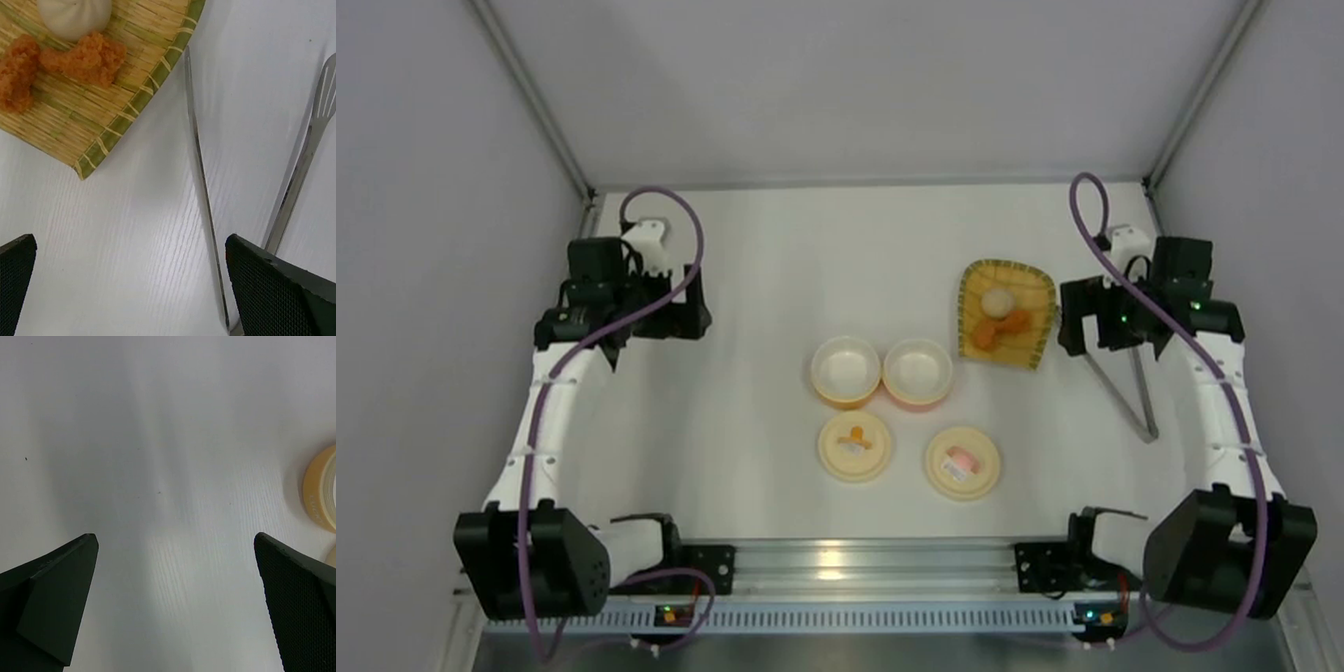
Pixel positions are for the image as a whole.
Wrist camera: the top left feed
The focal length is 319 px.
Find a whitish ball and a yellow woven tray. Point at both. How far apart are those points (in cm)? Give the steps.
Whitish ball: at (75, 14), depth ≈ 24.2 cm
Yellow woven tray: at (120, 113), depth ≈ 26.3 cm
Gap across the image ≈ 7.9 cm
Depth gap = 26.3 - 24.2 = 2.1 cm
Straight-line distance = sqrt(gap across the image^2 + depth gap^2) = sqrt(7.9^2 + 2.1^2) = 8.2 cm
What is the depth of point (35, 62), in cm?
25.9
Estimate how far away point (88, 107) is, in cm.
27.1
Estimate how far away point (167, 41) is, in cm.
25.6
